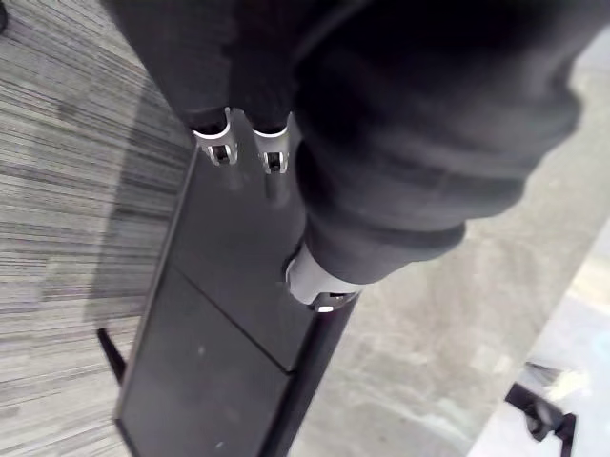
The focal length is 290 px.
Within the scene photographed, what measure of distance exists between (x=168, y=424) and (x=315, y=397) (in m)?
0.306

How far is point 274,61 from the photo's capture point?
6.2cm

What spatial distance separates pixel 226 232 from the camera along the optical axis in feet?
1.389

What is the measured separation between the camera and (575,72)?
214 millimetres

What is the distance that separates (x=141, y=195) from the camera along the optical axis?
2.229 ft

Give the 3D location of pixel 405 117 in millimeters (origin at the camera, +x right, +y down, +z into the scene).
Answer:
(17, -23, 54)

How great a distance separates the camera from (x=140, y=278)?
0.765 m

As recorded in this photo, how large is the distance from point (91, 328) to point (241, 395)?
1.873 ft

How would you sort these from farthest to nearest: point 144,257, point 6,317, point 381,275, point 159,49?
point 144,257
point 6,317
point 381,275
point 159,49

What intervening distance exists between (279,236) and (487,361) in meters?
0.247

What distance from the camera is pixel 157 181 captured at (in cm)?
69.3

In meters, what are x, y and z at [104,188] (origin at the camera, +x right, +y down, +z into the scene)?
(-0.447, -0.109, 0.616)

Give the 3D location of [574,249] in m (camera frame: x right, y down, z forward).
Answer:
(0.190, 0.007, 0.210)

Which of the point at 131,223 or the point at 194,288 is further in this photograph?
the point at 131,223

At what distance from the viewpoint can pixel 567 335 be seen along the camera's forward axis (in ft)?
1.819

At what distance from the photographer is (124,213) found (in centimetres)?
66.8

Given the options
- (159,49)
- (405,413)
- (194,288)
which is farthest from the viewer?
(194,288)

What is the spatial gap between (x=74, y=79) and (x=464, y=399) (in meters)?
0.740

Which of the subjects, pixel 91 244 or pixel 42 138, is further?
pixel 91 244

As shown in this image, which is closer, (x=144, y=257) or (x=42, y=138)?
(x=42, y=138)

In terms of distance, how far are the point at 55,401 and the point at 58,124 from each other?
68.0 cm

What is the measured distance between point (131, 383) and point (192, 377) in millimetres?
200

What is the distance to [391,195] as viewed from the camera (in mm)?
69
